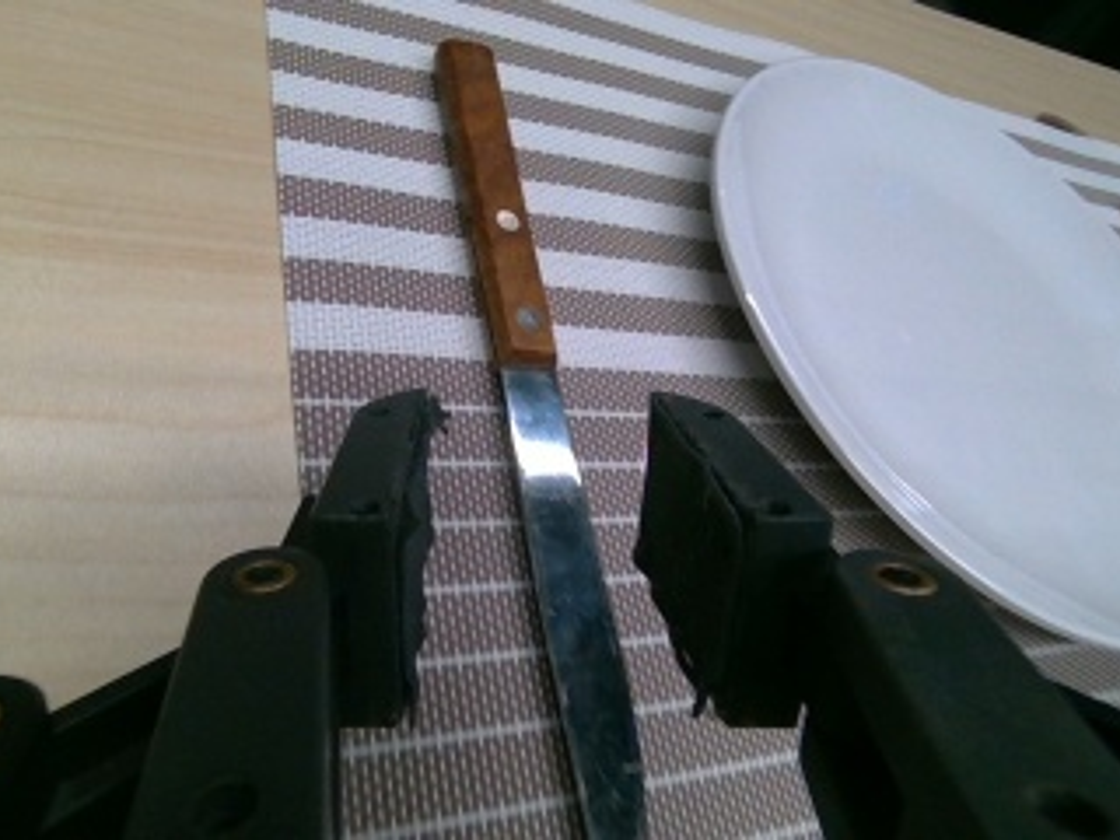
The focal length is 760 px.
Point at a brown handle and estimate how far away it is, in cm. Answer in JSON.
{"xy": [484, 152], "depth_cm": 18.5}
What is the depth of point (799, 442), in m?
0.19
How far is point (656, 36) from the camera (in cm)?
25.7
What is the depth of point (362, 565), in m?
0.08
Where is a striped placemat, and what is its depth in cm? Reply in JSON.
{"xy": [621, 75], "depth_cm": 23.9}
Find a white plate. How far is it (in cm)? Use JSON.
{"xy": [992, 362], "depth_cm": 23.5}
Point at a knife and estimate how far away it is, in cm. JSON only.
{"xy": [586, 663], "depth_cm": 14.0}
